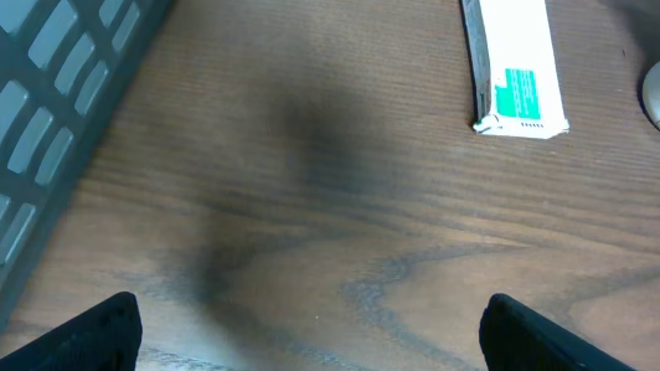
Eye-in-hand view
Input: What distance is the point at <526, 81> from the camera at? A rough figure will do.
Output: 25 cm.
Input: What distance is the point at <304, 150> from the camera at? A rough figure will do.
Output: 24 cm.
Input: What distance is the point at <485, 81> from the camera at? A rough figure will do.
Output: 25 cm.
